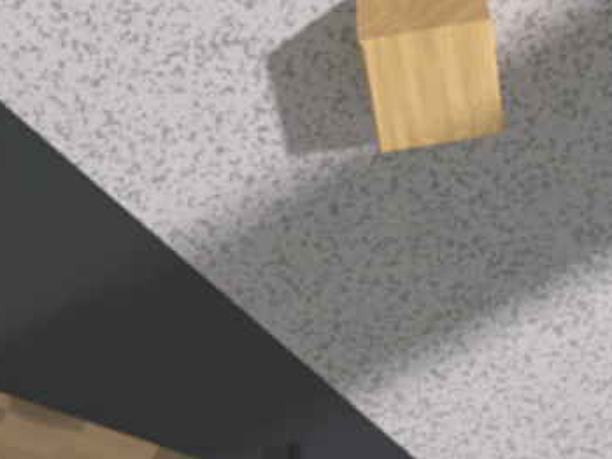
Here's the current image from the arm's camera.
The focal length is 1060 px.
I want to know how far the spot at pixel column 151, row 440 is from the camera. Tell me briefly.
That's 37.4cm.

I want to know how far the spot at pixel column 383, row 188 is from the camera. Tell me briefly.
That's 31.0cm.

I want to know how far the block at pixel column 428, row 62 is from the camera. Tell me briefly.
That's 25.1cm.

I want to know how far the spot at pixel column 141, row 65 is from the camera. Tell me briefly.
That's 28.9cm.

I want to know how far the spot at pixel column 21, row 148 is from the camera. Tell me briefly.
That's 30.6cm.

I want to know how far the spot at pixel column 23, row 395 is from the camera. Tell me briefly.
That's 36.3cm.

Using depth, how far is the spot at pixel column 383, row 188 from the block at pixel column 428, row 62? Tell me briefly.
Approximately 6.6cm.

